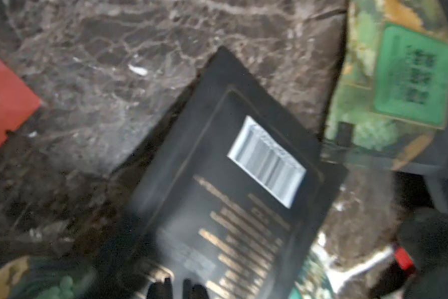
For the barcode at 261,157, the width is 1.6 cm.
